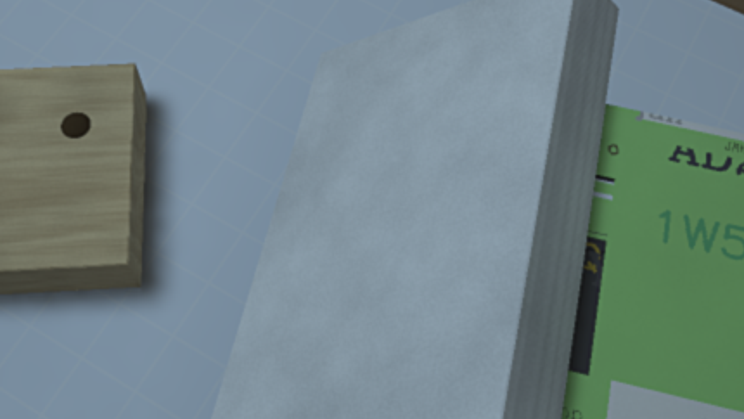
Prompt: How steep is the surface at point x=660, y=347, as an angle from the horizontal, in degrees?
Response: 0°

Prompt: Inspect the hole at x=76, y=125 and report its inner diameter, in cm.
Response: 1 cm

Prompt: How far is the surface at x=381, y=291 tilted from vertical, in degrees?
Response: 45°

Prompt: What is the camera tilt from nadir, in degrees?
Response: 23°

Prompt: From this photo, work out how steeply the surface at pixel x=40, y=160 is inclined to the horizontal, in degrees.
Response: 0°

